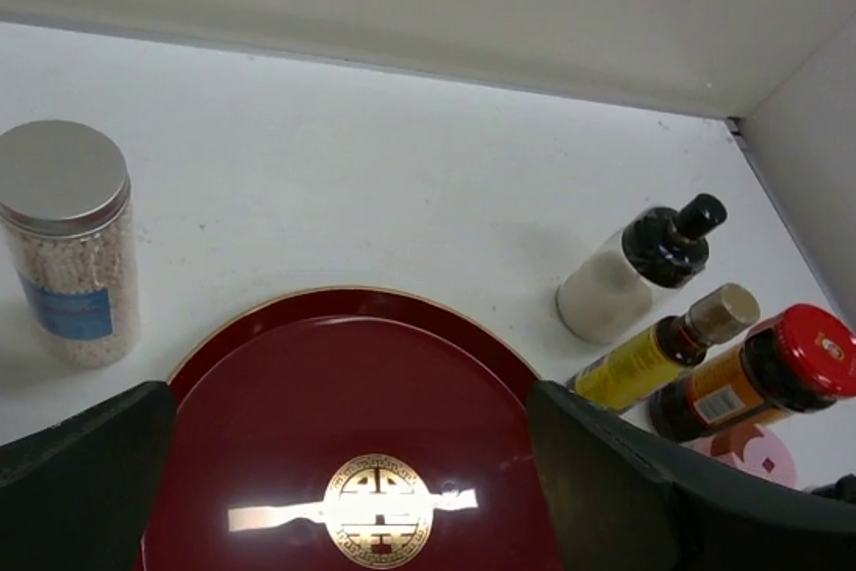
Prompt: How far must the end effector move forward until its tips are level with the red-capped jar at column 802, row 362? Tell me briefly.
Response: It's 5.4 inches.

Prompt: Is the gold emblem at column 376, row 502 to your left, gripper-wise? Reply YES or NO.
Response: NO

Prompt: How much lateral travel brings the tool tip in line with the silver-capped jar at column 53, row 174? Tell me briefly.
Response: Roughly 5.2 inches to the left.

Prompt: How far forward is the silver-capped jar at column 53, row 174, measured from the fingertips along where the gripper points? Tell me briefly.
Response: I'd say 5.4 inches.

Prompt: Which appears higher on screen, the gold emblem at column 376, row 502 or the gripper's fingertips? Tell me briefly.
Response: The gripper's fingertips are higher in the image.

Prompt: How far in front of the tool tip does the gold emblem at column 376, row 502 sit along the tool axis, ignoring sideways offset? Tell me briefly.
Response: I'd say 3.0 inches.

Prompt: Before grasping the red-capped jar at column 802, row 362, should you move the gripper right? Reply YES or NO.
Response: YES

